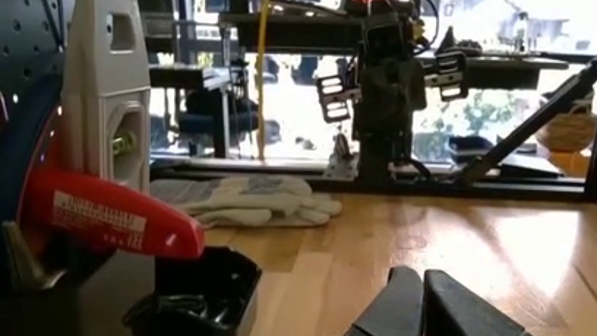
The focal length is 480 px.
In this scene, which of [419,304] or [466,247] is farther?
[466,247]

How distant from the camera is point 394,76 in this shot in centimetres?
57.3

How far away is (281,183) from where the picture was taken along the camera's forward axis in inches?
28.04

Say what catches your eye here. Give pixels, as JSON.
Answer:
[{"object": "low black bin", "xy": [193, 311]}]

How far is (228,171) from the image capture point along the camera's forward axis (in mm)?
831

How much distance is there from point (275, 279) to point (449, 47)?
359mm

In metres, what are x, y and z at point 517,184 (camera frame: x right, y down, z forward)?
(0.368, 0.027, 0.758)

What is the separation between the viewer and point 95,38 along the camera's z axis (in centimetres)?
19.1

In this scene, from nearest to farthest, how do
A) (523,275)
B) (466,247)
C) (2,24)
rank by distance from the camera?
(2,24) → (523,275) → (466,247)

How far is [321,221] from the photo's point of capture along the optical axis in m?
0.631

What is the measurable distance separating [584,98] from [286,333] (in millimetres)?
594

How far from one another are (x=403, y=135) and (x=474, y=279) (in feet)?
1.018

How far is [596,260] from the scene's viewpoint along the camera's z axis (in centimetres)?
51.0

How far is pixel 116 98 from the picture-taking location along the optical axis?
207 mm

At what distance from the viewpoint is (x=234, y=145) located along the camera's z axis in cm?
289.4

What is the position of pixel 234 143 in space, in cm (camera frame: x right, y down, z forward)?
(-36.3, -13.6, 289.1)

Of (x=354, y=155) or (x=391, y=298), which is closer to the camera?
(x=391, y=298)

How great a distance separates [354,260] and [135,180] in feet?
1.128
